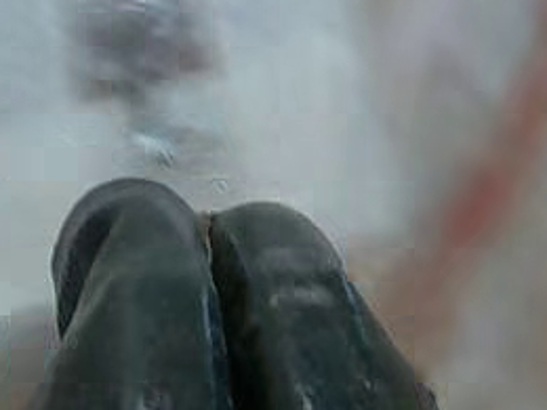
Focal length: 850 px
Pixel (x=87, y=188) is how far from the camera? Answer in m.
Depth: 0.119 m.
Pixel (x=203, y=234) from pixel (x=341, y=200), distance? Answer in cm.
About 5.7 cm, straight-line.
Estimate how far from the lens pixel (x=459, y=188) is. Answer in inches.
6.9 in.
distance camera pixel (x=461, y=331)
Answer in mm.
I'd estimate 183 mm.
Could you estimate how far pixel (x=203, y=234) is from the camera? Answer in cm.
9.9 cm, roughly.
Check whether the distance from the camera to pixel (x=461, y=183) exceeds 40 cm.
no
